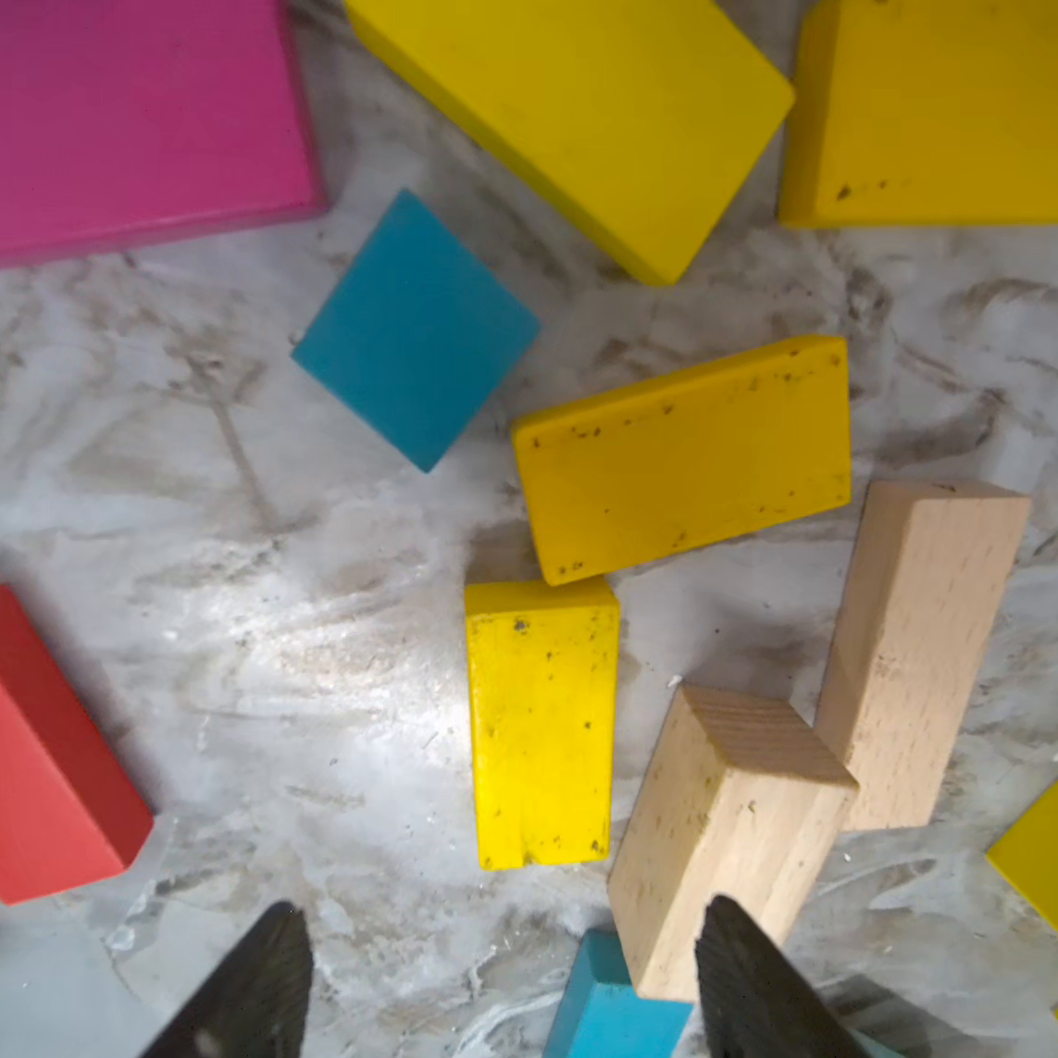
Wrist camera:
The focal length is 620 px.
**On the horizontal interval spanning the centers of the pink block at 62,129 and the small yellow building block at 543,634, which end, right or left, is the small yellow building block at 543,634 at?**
right

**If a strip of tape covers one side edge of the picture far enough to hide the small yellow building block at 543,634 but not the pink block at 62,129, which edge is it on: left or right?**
right

